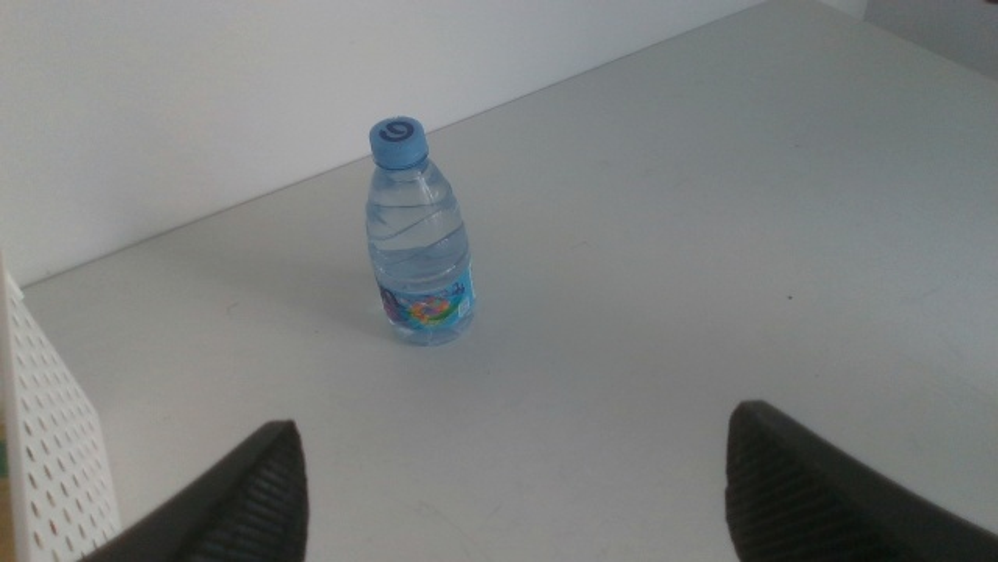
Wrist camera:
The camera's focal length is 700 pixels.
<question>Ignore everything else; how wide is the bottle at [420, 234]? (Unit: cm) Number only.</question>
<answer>5.9</answer>
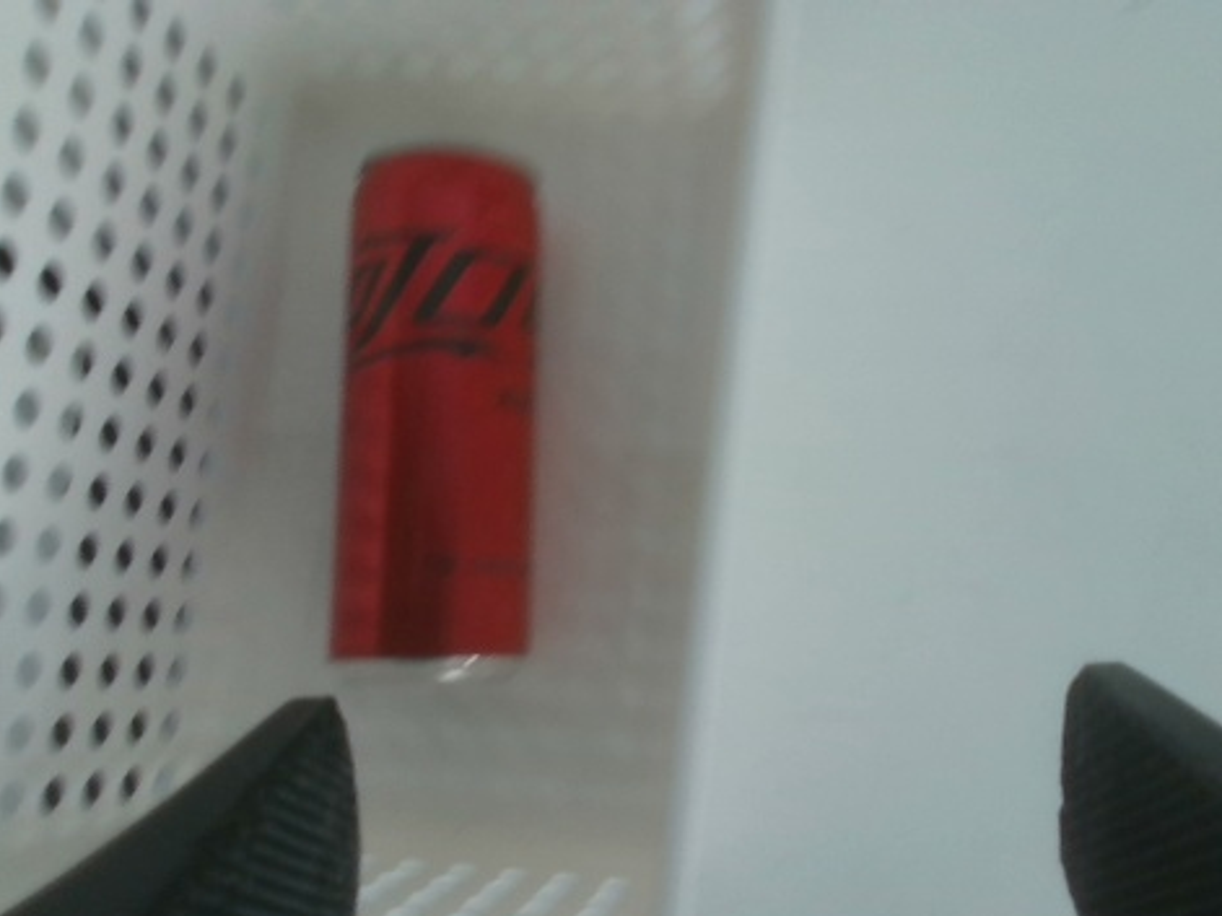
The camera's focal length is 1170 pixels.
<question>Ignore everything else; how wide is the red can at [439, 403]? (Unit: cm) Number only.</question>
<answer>5.0</answer>
